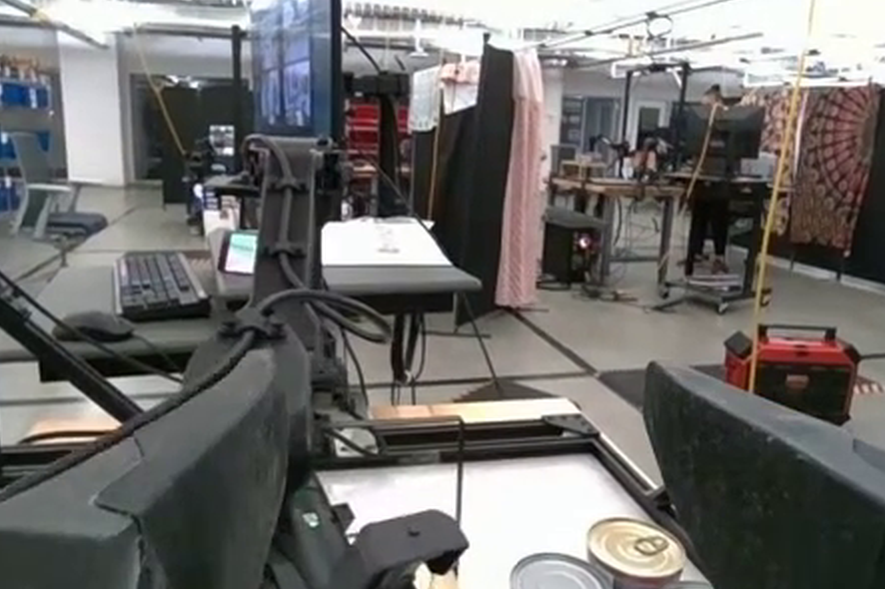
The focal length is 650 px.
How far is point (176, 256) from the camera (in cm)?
146.9
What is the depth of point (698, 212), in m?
4.969
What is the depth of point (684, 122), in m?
4.821
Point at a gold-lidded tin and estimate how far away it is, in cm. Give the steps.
Position in the image: (634, 550)
Endpoints: (590, 533), (663, 585)
Size in pixels = sqrt((663 - 590)^2 + (585 - 533)^2) = 90 px
Real size ≈ 7.6 cm
Distance from the camera = focal length * real size / size in pixels = 650 * 7.6 / 90 = 54.9 cm
